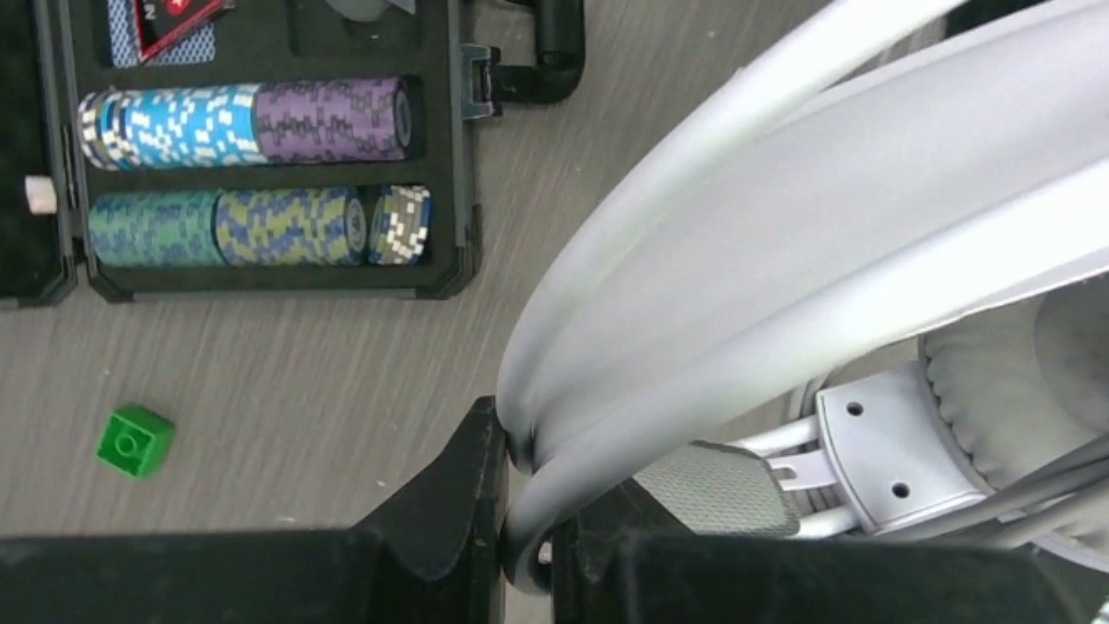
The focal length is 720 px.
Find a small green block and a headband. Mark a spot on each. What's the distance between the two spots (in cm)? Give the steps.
Small green block: pixel (137, 439), depth: about 42.8 cm
Headband: pixel (864, 204), depth: about 8.2 cm
Gap in the image plane: about 28.8 cm
Depth gap = 42.8 - 8.2 = 34.6 cm
Distance = sqrt(gap in the image plane^2 + depth gap^2) = sqrt(28.8^2 + 34.6^2) = 45.0 cm
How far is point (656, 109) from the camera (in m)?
0.388
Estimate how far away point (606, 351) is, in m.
0.102
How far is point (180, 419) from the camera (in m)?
0.446
